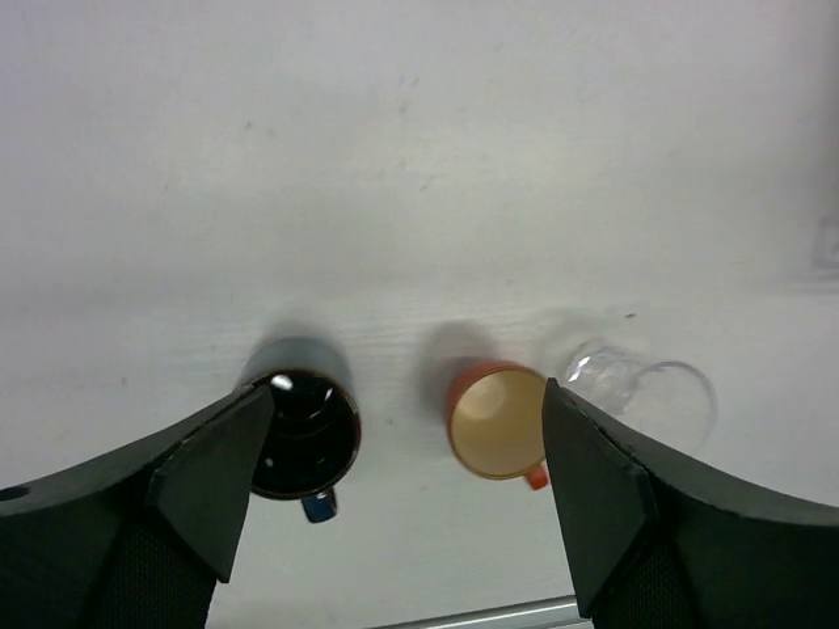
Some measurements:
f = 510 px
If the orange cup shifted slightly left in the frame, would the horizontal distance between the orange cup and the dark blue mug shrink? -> Yes.
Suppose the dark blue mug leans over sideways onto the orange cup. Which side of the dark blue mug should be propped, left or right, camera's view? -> Right.
